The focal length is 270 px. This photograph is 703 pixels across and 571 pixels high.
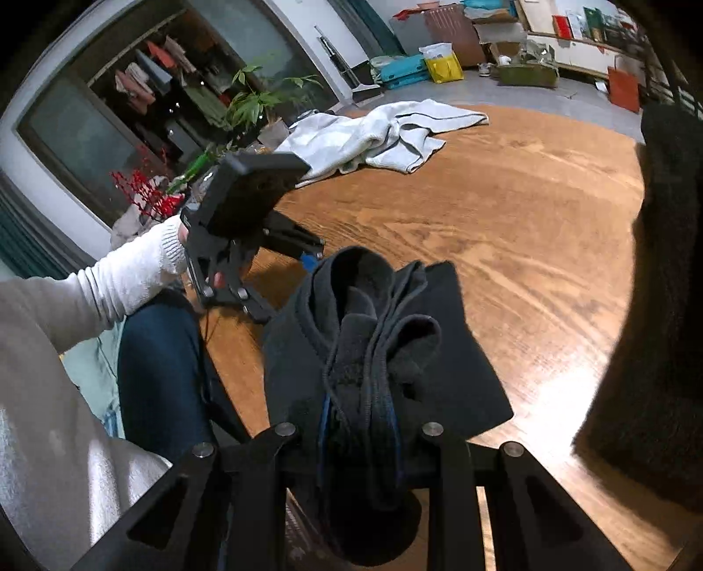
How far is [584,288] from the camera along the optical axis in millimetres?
181

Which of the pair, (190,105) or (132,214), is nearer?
(132,214)

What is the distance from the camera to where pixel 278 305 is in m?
0.360

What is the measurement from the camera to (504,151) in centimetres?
31.1

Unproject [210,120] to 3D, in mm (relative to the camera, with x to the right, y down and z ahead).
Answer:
(-1583, -2069, 2155)

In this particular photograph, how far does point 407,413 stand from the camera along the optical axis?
0.088 m

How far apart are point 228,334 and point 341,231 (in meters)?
0.231

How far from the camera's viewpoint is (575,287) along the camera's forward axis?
18.7 cm

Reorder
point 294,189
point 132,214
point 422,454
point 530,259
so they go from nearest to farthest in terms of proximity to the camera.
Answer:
1. point 422,454
2. point 530,259
3. point 294,189
4. point 132,214

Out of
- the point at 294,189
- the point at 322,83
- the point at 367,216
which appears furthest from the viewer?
the point at 322,83

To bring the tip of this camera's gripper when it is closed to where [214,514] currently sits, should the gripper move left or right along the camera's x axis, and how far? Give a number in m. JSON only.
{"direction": "left", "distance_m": 0.039}

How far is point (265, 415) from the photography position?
27.7cm

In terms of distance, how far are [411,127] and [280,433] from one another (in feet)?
1.613

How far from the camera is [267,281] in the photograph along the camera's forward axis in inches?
15.87

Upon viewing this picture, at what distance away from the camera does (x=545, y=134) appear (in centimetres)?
29.1

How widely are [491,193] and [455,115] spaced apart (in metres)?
0.244

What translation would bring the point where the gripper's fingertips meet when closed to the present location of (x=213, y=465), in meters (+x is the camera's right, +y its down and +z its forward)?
(-0.041, 0.009, -0.069)

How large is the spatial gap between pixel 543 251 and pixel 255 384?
14.05 inches

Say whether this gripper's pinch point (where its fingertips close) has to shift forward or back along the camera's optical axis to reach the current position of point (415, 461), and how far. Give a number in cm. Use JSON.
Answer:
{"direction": "back", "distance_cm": 6.1}

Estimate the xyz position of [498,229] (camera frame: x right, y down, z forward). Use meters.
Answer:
(0.158, -0.084, 0.256)

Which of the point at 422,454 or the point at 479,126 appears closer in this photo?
the point at 422,454

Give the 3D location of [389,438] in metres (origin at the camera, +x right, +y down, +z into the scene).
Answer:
(0.011, 0.041, 0.077)

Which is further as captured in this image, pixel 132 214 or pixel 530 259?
pixel 132 214

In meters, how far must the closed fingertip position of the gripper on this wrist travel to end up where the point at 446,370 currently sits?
0.090

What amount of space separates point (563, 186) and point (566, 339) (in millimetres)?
206

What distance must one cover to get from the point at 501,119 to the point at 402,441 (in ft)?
1.777

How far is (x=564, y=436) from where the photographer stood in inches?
5.52
